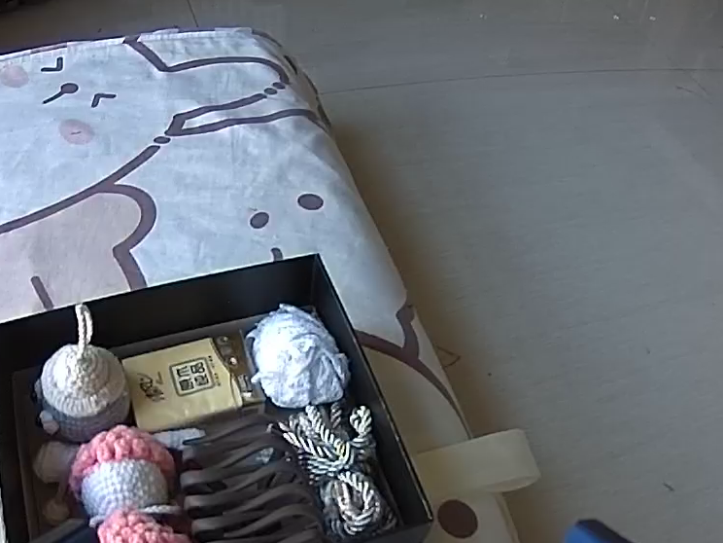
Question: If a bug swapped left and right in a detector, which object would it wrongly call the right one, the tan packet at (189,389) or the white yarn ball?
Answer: the tan packet

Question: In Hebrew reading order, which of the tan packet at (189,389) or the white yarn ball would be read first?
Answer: the white yarn ball

